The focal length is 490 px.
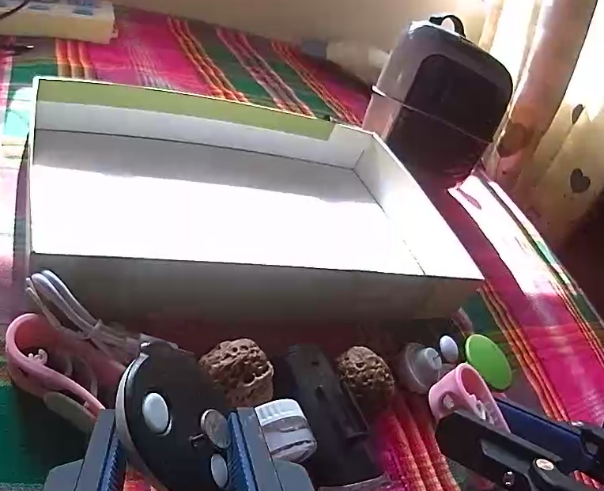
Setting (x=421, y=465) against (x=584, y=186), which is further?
(x=584, y=186)

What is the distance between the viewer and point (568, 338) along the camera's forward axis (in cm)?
37.0

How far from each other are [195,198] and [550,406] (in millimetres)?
264

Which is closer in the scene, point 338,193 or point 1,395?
point 1,395

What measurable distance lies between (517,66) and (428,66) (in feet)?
1.097

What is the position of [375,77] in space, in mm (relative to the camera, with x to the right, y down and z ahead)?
(100, -207, 580)

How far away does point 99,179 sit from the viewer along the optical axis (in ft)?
0.790

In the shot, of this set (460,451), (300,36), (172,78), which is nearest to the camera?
(460,451)

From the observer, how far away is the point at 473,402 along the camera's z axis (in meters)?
0.178

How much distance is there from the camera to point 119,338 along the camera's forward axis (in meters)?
0.155

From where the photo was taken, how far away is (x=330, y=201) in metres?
0.328

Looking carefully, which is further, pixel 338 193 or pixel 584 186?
pixel 584 186

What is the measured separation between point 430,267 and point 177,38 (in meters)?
0.364

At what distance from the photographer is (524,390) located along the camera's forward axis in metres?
0.283

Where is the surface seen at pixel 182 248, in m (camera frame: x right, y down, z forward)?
(-0.058, 0.001, 0.230)

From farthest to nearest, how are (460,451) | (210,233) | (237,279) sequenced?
(210,233), (237,279), (460,451)

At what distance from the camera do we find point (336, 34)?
651mm

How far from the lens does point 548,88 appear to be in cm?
53.8

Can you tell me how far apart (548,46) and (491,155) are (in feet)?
0.547

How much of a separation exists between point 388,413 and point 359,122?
34.9cm

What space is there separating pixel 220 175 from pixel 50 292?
6.52 inches

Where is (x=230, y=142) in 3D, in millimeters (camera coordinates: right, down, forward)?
(-46, -69, 319)

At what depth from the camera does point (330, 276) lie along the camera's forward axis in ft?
0.701
